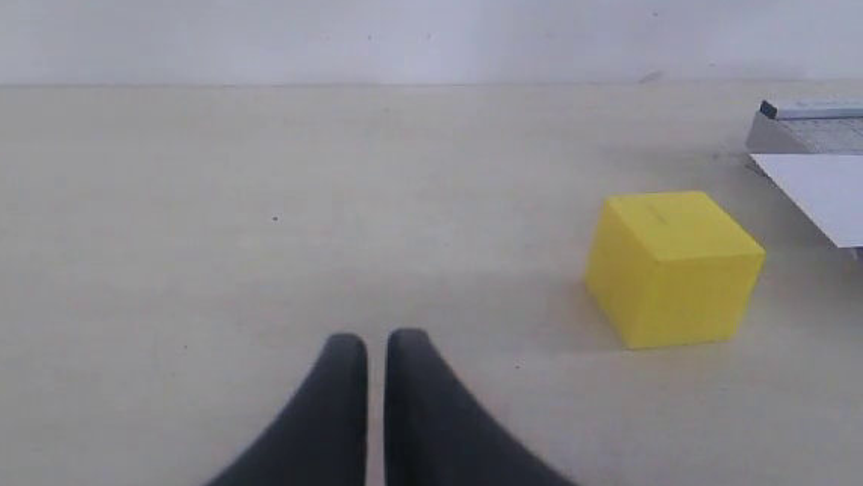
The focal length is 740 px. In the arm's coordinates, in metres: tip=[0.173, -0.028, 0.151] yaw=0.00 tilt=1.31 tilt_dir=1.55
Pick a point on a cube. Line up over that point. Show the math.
Cube: pixel (673, 264)
Where the gripper would land: below the image
Error right in the image: about 0.151 m
Error up in the image: about 0.202 m
Image right, in the arm's axes = (cos(yaw), sin(yaw)) = (cos(0.00), sin(0.00)) = (1.000, 0.000)
Image up, in the arm's axes = (-sin(yaw), cos(yaw)) = (0.000, 1.000)
Move = error right * image right + error up * image up = 0.151 * (1.000, 0.000) + 0.202 * (0.000, 1.000) = (0.151, 0.202) m
Goal = tip + move = (0.173, -0.028) + (0.151, 0.202) = (0.324, 0.174) m
Distance to move = sqrt(0.151^2 + 0.202^2) = 0.252 m
Already lined up (within 0.02 m)? 0.252 >= 0.02, so no
